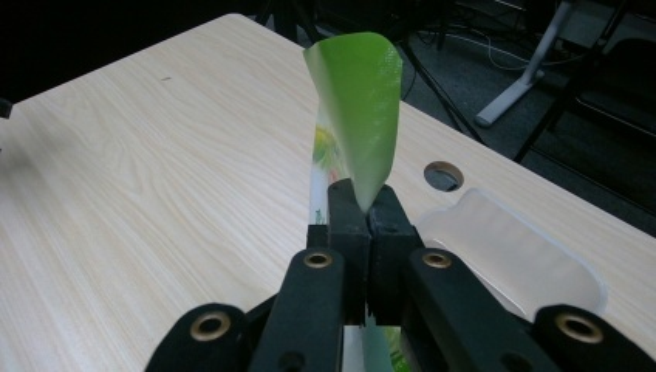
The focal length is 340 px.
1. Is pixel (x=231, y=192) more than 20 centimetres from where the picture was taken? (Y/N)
Y
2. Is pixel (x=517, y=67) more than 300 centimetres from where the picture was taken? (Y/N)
N
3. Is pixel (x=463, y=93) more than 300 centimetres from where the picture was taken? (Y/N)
N
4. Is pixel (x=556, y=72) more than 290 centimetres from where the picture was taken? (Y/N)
N
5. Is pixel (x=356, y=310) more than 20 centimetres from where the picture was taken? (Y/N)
N
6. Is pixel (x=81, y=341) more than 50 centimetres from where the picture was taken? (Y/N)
N
